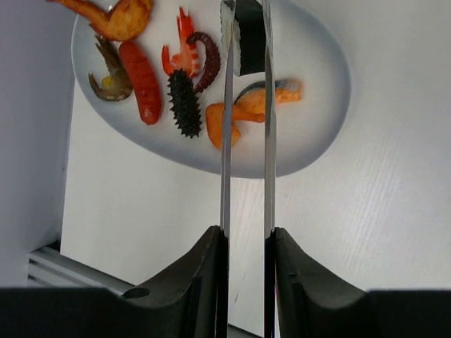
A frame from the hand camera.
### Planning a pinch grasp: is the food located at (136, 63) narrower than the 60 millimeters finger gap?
Yes.

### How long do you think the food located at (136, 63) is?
93 millimeters.

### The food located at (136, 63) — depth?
344 millimeters.

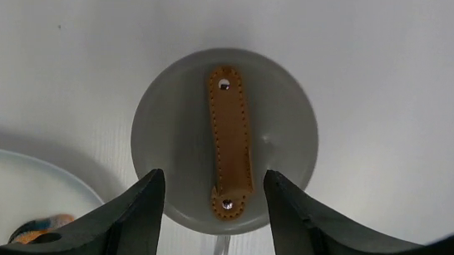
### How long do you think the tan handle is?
80 millimeters.

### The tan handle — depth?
167 millimeters.

